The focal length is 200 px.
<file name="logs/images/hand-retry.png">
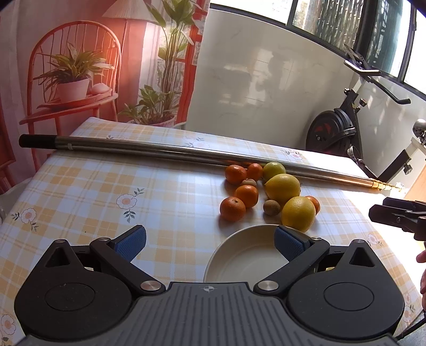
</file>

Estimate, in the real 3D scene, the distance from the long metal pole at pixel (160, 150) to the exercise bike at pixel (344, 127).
1.210 m.
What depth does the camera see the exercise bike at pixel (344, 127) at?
1.041 m.
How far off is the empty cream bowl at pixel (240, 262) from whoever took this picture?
0.230 m.
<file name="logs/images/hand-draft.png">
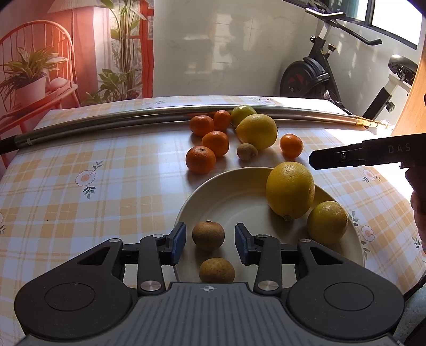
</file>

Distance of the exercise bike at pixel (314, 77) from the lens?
1.007 m.
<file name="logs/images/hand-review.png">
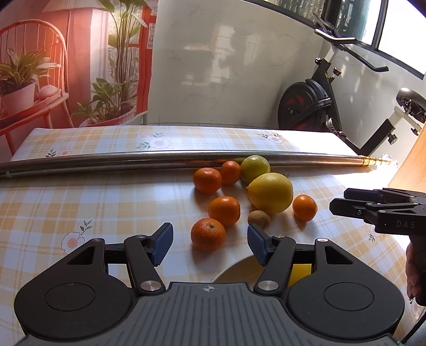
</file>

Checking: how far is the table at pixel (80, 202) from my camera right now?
0.222 m.
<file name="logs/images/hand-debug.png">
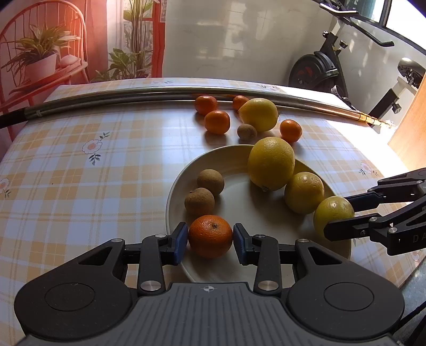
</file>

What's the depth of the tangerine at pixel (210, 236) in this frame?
0.138 m.
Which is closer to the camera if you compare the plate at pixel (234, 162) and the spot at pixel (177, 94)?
The plate at pixel (234, 162).
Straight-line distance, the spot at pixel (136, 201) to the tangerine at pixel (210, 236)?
0.101 m.
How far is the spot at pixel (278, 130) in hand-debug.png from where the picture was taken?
0.327 m.
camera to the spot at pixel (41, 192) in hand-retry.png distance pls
0.240 m.
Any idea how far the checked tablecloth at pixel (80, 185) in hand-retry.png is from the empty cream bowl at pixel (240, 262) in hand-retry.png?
0.269 m.
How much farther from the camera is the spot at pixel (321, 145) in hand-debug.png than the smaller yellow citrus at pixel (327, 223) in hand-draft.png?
0.158 m.
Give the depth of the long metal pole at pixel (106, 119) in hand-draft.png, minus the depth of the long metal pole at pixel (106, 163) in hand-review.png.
0.042 m.
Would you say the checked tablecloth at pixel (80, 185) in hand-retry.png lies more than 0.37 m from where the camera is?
No.
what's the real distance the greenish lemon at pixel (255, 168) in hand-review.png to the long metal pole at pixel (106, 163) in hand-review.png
0.216 m.
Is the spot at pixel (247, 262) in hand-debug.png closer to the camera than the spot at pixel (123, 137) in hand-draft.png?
Yes.
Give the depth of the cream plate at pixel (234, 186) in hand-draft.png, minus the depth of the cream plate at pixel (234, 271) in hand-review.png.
0.048 m.
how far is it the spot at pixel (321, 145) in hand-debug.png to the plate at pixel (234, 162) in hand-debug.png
0.202 m.
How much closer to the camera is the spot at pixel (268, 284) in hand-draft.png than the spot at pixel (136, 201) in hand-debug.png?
0.140 m.
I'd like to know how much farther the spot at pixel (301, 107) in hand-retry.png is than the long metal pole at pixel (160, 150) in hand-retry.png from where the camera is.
1.050 m.
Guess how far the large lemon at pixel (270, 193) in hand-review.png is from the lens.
0.243 m.
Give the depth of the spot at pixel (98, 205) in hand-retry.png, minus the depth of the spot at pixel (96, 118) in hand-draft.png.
-0.040 m.
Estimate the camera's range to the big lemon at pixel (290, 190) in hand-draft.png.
0.186 m.
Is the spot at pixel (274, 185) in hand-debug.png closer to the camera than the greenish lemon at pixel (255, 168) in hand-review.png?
Yes.
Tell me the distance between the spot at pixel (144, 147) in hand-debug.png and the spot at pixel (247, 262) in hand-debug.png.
0.208 m.
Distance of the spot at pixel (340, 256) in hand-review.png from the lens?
0.070 m.
